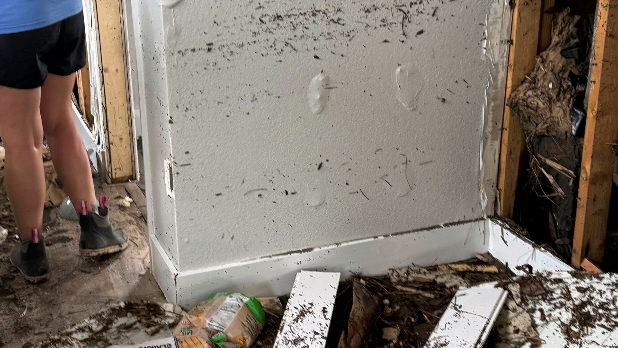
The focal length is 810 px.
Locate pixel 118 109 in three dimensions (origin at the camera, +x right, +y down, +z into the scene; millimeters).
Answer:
(-733, -247, 3069)

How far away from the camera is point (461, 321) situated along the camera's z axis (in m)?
2.10

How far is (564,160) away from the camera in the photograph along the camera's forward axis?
2.40 meters

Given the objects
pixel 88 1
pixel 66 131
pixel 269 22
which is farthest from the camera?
pixel 88 1

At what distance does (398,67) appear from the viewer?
2.29 metres

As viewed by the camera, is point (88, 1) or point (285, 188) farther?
point (88, 1)

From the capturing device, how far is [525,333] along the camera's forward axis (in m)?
2.12

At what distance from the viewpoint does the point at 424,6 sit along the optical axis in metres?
2.25

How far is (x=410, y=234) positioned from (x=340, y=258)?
242 mm

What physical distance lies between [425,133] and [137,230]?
1.08 meters

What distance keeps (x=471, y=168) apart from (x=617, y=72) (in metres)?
0.56

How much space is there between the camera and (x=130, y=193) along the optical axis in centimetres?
313

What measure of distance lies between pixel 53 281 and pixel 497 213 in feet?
4.64

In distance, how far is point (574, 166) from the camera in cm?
237

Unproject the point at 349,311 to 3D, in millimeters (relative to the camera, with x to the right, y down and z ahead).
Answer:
(111, 387, 2326)

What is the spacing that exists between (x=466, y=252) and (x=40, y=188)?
53.5 inches

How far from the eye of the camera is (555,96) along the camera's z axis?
2.34 metres

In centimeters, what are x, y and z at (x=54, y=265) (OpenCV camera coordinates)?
(-83, 30, 261)

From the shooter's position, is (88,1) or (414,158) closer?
(414,158)

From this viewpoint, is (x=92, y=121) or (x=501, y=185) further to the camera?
(x=92, y=121)

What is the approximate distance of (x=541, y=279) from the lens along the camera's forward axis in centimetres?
221

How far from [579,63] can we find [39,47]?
4.94 ft

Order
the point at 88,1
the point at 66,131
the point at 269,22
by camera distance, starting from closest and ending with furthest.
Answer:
1. the point at 269,22
2. the point at 66,131
3. the point at 88,1
